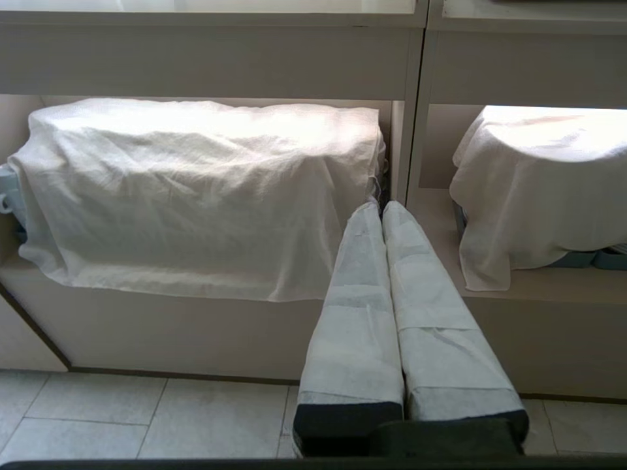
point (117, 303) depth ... 0.95 metres
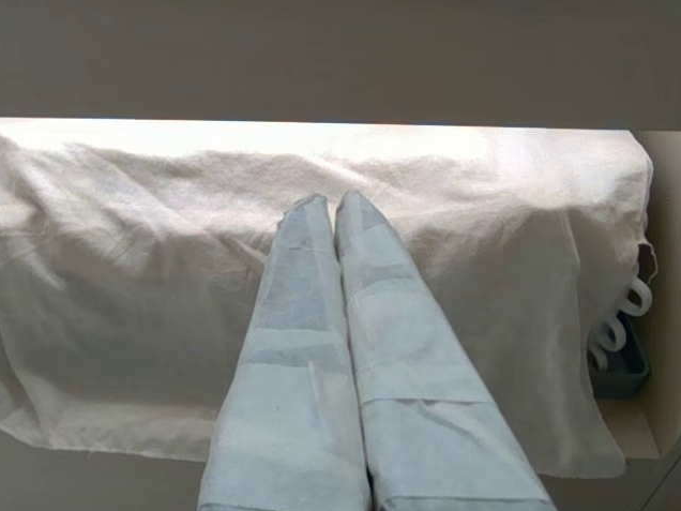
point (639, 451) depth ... 0.74 metres
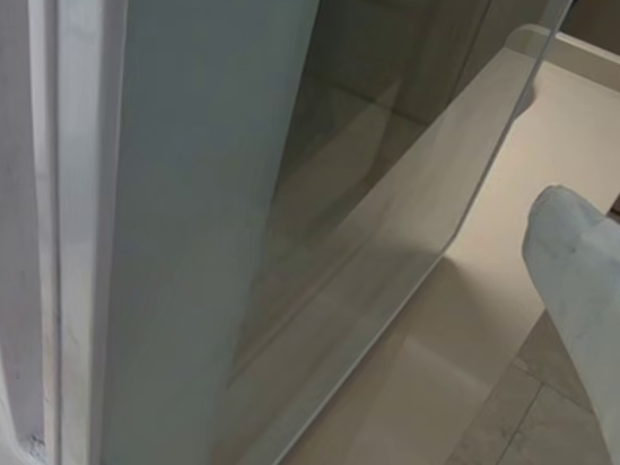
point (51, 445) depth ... 0.17 metres
